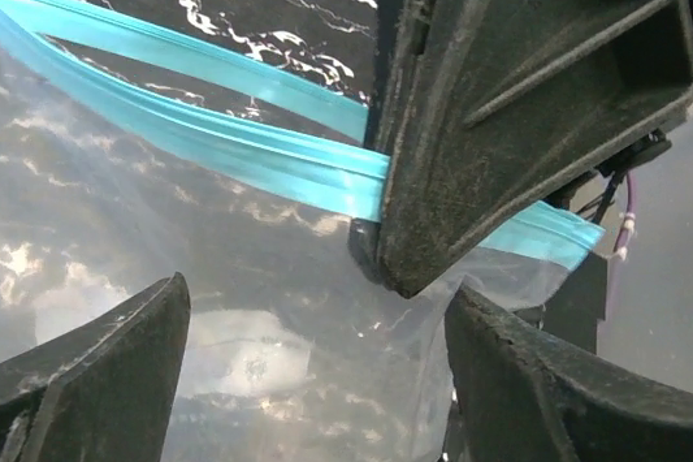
Operator: From the tips of the fingers, how far is it to the teal-blue zipper strip near 325,173?
Robot: 0.046 meters.
